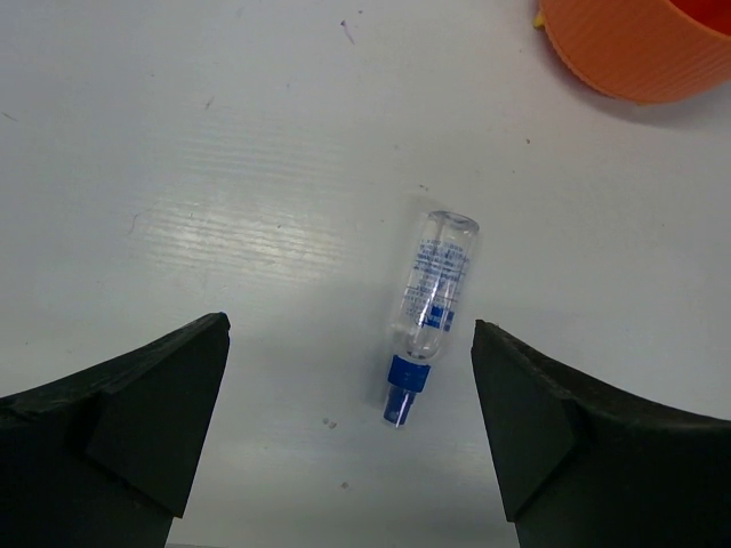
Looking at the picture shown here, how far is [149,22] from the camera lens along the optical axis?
272mm

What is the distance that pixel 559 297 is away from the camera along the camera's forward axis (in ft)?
0.962

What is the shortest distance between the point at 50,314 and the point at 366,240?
194mm

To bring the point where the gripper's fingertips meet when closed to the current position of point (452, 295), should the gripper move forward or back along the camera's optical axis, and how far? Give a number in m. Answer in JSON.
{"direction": "forward", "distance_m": 0.118}

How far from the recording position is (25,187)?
0.865 feet

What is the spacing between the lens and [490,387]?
0.125 meters

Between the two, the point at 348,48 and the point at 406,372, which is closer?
the point at 406,372

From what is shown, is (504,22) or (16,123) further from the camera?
(504,22)

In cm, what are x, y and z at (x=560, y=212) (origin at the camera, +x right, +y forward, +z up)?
(12.8, 29.4, 4.3)

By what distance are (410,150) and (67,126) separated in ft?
0.685

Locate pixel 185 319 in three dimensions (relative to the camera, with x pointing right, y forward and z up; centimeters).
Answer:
(-10.9, 27.1, -2.5)

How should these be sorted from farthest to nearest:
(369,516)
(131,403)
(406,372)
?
(369,516) → (406,372) → (131,403)

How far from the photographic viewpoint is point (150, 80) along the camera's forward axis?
272mm

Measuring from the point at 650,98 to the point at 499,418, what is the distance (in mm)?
254

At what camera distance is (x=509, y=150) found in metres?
0.292

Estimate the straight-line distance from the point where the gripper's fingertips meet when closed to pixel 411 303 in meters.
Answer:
0.118

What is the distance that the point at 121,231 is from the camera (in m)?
0.268

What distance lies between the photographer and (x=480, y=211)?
289 mm

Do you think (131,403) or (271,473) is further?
(271,473)

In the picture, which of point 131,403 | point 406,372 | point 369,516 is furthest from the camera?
point 369,516

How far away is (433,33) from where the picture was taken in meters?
0.289

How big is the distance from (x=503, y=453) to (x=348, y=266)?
18.0cm

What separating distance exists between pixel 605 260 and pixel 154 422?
289 mm

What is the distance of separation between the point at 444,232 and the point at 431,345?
6.6cm

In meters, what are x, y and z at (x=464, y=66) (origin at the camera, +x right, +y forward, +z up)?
(0.064, 0.290, 0.138)

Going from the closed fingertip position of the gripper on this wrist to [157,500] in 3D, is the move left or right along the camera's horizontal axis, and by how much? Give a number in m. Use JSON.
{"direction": "left", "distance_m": 0.041}

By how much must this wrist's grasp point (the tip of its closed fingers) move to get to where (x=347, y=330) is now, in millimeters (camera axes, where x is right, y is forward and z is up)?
(-5, 131, -16)
